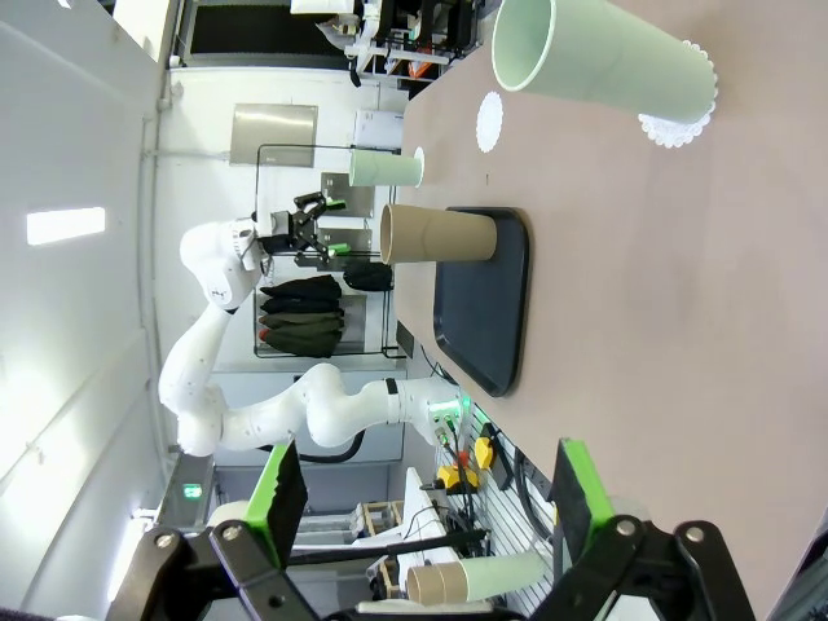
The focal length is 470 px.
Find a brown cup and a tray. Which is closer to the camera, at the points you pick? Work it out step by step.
Brown cup: at (437, 234), depth ≈ 62.9 cm
Tray: at (488, 296), depth ≈ 69.4 cm
Compare the depths: 62.9 < 69.4
Closer to the camera: brown cup
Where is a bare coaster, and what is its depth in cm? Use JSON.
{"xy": [488, 122], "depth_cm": 67.5}
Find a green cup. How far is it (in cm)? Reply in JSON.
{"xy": [603, 57], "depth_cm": 23.7}
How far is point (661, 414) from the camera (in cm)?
35.3
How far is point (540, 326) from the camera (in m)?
0.56
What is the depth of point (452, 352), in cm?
82.7
